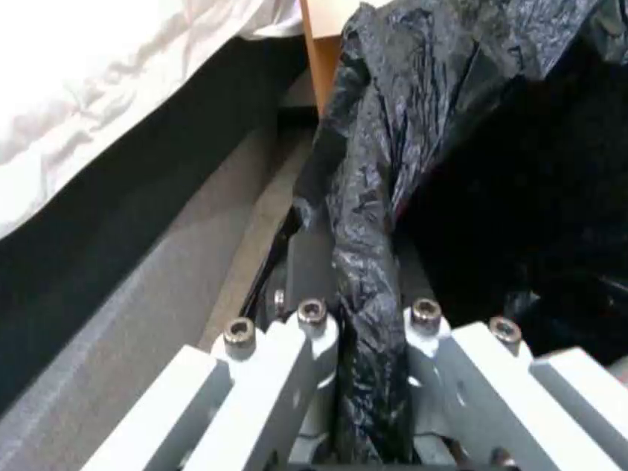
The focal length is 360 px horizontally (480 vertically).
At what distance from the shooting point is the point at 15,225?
0.298 meters

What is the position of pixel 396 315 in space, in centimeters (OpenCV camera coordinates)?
(2.1, 1.5, 9.3)

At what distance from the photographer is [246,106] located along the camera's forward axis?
62.0 cm

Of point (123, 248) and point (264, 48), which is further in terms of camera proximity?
point (264, 48)

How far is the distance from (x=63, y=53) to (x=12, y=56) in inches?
1.56

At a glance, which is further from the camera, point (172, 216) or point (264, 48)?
point (264, 48)

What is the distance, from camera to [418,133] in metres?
0.115

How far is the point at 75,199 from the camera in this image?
1.188ft

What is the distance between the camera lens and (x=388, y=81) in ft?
0.386

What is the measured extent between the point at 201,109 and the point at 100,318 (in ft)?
0.802

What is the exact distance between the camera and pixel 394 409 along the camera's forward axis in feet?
0.299

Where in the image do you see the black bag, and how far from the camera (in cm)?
(432,130), 11.6 cm

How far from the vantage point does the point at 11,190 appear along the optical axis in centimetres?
29.0

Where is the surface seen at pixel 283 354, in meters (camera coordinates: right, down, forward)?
(-0.007, 0.020, 0.081)

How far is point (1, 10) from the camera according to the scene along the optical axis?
0.264 metres

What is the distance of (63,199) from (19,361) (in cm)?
12.3

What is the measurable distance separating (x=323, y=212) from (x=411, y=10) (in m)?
0.062

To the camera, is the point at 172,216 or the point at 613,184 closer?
the point at 613,184
